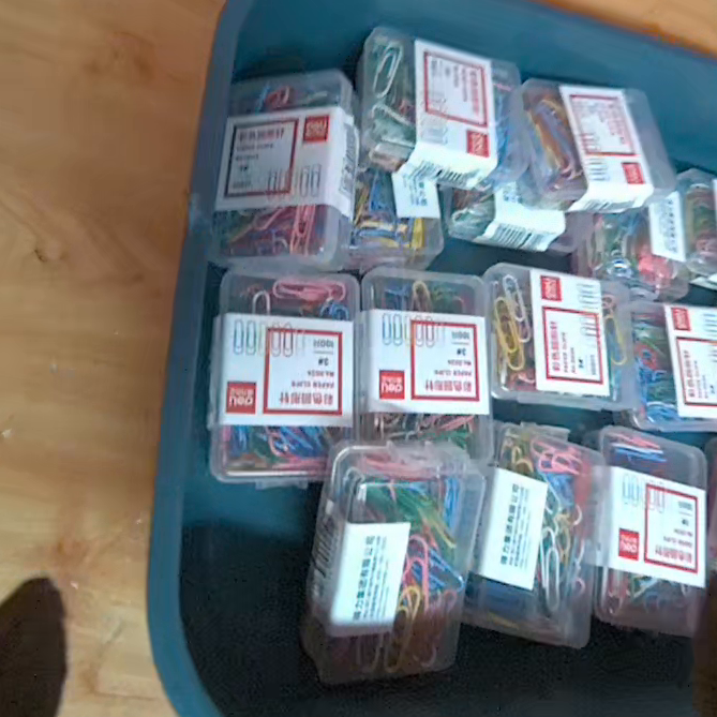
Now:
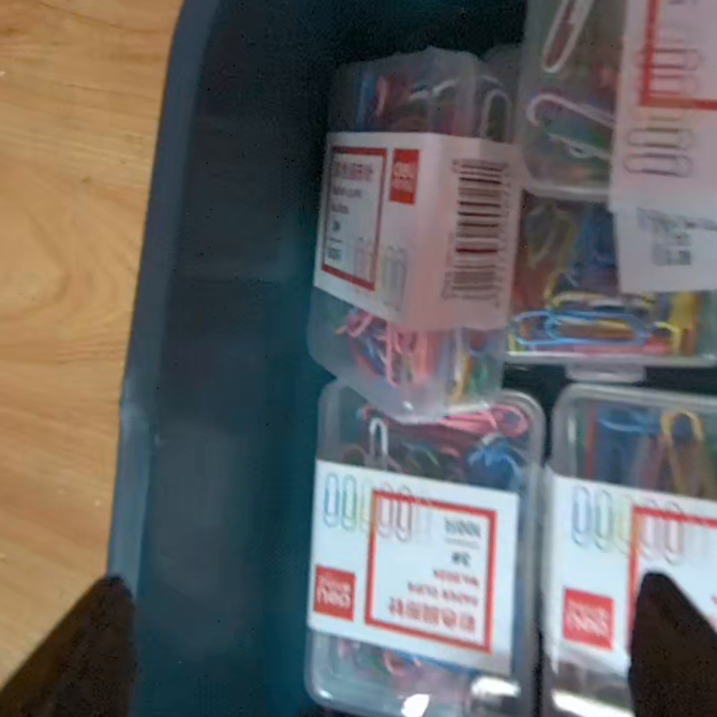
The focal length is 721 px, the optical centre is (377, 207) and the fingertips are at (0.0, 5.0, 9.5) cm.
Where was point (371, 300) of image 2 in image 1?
[287, 198]
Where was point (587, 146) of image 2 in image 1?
[399, 130]
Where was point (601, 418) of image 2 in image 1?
[384, 287]
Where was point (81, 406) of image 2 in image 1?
out of view
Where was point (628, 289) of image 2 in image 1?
[400, 215]
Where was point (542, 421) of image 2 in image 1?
[357, 288]
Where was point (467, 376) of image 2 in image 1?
[335, 250]
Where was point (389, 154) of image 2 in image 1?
[301, 120]
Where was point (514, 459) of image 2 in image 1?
[345, 308]
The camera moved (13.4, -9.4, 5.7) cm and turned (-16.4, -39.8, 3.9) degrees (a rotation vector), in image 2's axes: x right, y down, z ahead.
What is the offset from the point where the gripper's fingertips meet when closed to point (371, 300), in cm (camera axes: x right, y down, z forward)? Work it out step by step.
In image 1: (287, 198)
Lens distortion: small
Without the rotation = (287, 198) rotated by (16.4, 39.8, -3.9) degrees = (844, -59)
Parallax in x = 844 - 371 = 473 px
Pixels from centre = 844 - 377 = 467 px
Depth = (focal length × move right - pixels from centre × move ahead) / parallax = (721 × 13.4 - 467 × 5.7) / 473 = (9661.4 - 2661.9) / 473 = 6999.5 / 473 = 14.8 cm
Right of the camera = (x - centre x) × depth / focal length = (371 - 377) × 14.8 / 721 = -0.1 cm
Down from the camera = (y - centre y) × depth / focal length = (300 - 207) × 14.8 / 721 = 1.9 cm
From the fingertips = (right, down, depth) - fingertips = (-0.1, 1.9, 14.8) - (0.0, 5.0, 9.5) = (-0.1, -3.1, 5.3) cm
Between the fingers? no
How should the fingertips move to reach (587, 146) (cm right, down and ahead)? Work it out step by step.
In image 1: (399, 130)
Lens distortion: small
Without the rotation = (399, 130) rotated by (16.4, 39.8, -3.9) degrees = (1037, -196)
Parallax in x = 1037 - 587 = 450 px
Pixels from centre = 1037 - 377 = 660 px
Depth = (focal length × move right - pixels from centre × move ahead) / parallax = (721 × 13.4 - 660 × 5.7) / 450 = (9661.4 - 3762) / 450 = 5899.4 / 450 = 13.1 cm
Right of the camera = (x - centre x) × depth / focal length = (587 - 377) × 13.1 / 721 = 3.8 cm
Down from the camera = (y - centre y) × depth / focal length = (146 - 207) × 13.1 / 721 = -1.1 cm
From the fingertips = (right, down, depth) - fingertips = (3.8, -1.1, 13.1) - (0.0, 5.0, 9.5) = (3.8, -6.1, 3.6) cm
Between the fingers? no
